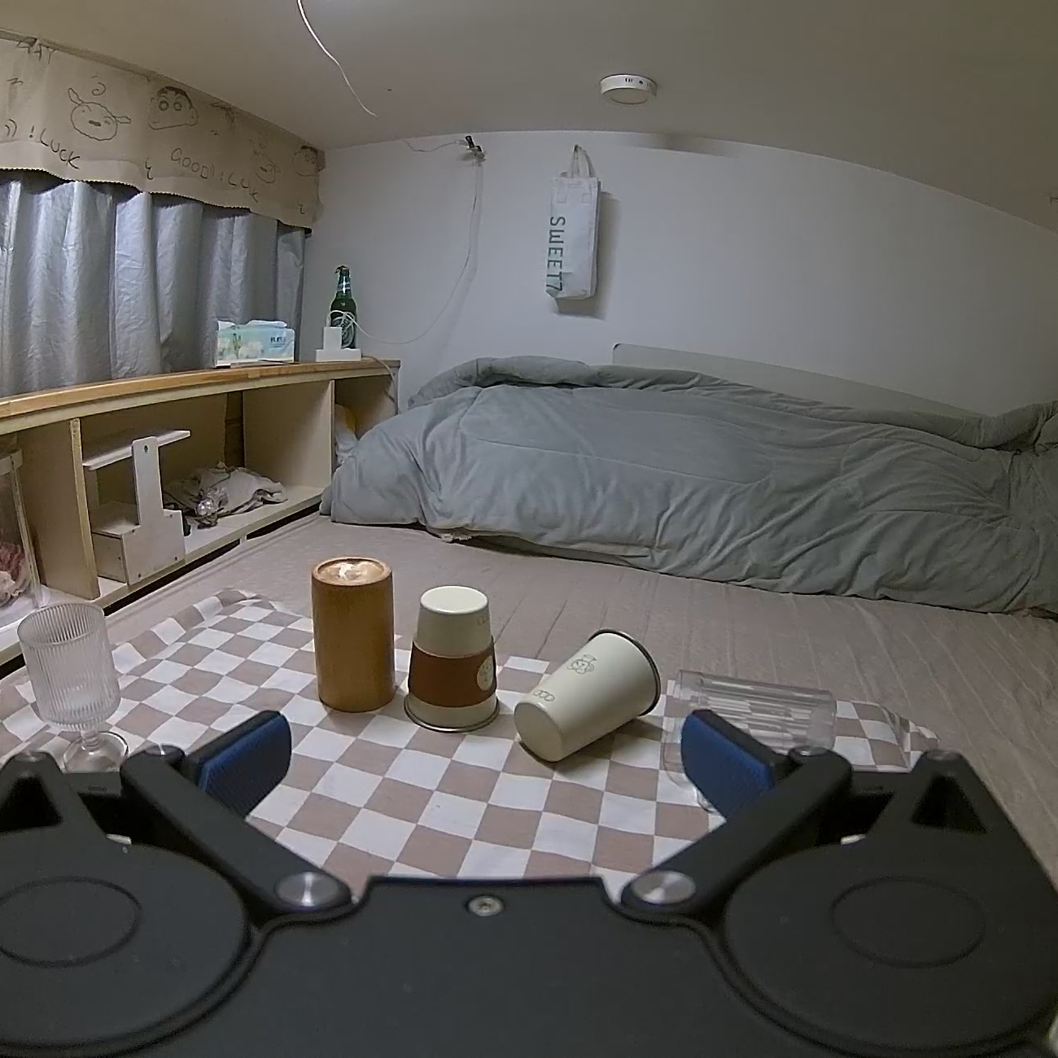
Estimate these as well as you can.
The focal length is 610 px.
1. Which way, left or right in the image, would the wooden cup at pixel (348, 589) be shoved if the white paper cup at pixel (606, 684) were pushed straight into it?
Left.
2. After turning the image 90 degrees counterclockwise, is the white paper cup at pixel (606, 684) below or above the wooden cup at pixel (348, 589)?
Above.
